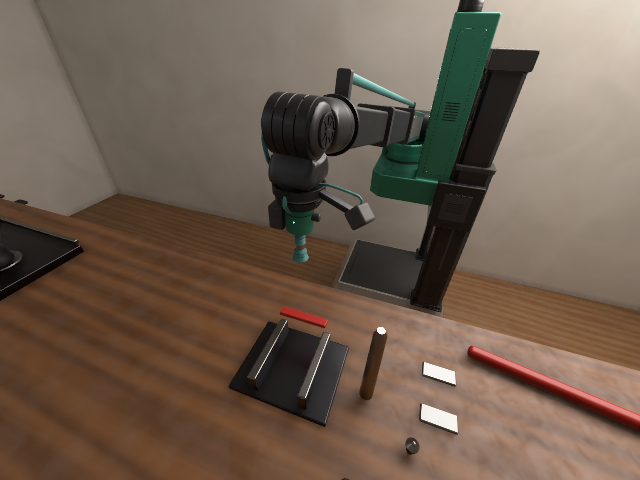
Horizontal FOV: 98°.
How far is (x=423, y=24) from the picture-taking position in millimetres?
1266

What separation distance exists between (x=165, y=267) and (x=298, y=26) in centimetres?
138.4

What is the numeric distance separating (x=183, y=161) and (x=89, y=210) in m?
1.00

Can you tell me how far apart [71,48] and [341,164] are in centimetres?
206.9

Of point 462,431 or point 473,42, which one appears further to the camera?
point 473,42

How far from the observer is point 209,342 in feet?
1.85

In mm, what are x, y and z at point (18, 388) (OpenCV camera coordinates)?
(-519, 256, 484)

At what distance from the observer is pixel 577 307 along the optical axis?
1.65 metres

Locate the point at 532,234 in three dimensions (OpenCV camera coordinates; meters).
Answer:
(1.216, -0.031, 1.607)

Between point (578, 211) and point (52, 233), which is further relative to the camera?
point (578, 211)

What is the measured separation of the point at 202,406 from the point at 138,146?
2417 millimetres

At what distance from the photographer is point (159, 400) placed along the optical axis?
0.47 meters

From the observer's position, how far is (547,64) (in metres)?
1.20

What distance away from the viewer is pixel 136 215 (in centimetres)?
235.5

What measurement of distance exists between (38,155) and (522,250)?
335.3 centimetres

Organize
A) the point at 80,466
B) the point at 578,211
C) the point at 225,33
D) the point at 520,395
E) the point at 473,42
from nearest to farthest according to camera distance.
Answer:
1. the point at 80,466
2. the point at 520,395
3. the point at 473,42
4. the point at 578,211
5. the point at 225,33

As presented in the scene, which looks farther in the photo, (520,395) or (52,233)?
(52,233)

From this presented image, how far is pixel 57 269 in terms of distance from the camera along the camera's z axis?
726 mm

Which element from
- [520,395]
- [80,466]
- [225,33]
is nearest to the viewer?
[80,466]

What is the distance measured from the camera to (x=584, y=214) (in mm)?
1465

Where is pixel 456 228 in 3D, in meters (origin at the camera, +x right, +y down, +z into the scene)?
(0.496, -0.042, 1.021)

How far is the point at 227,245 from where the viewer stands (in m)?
2.05

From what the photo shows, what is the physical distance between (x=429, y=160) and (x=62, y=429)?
1.08 m
